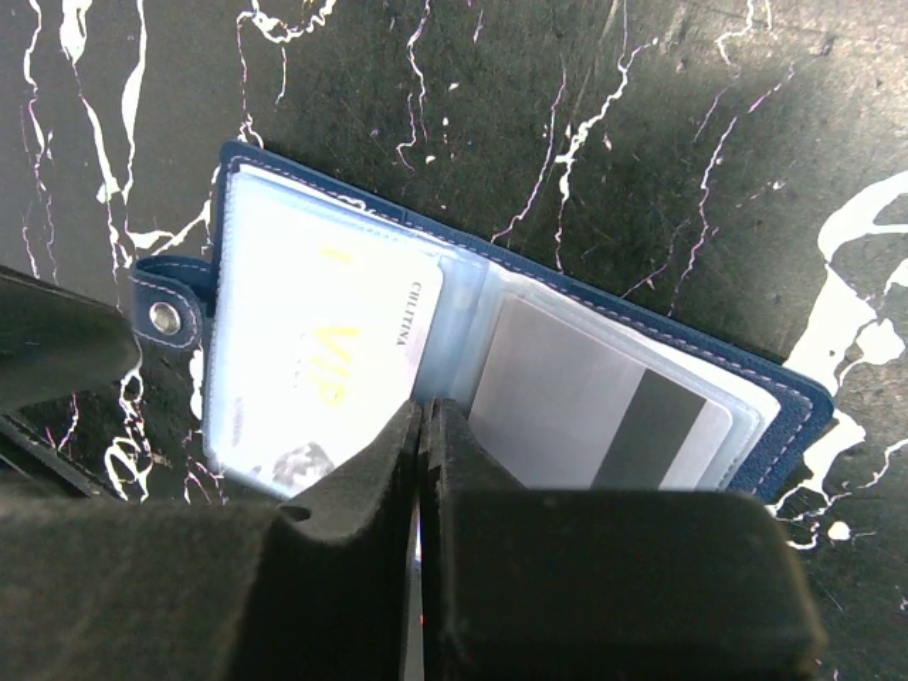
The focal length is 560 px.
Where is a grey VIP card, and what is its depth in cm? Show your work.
Location: (572, 412)
Opposite edges: (484, 370), (696, 482)
Size in the image = √((696 - 484)² + (482 - 370)²) = 240 px
True size ≈ 5.3 cm
Depth = focal length · true size / size in the image = 560 · 5.3 / 240 = 12.4 cm
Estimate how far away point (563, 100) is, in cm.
11.5
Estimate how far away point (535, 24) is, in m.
0.11
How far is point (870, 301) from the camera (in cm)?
10.4
